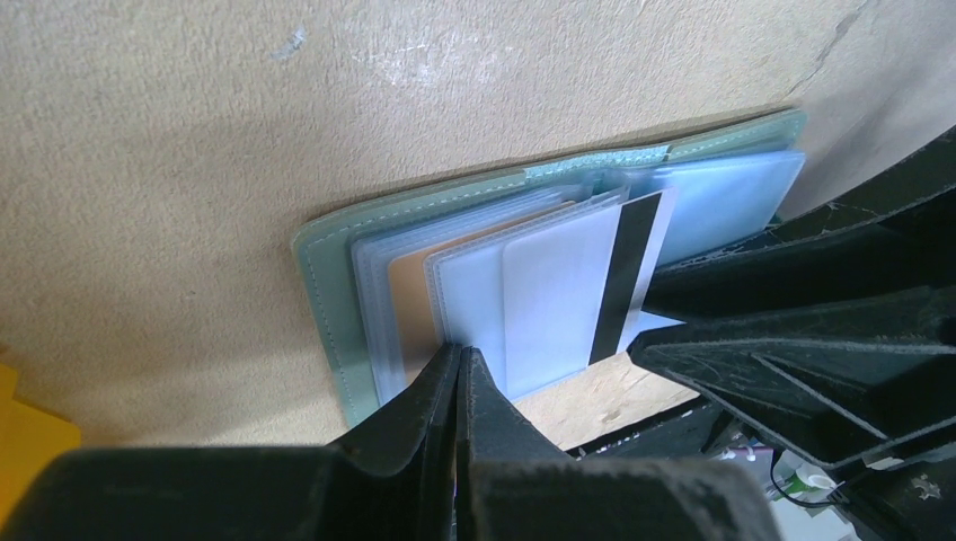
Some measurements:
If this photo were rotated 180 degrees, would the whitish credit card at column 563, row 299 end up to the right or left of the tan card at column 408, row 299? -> left
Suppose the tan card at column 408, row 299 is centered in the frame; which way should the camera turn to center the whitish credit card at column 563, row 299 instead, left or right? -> right
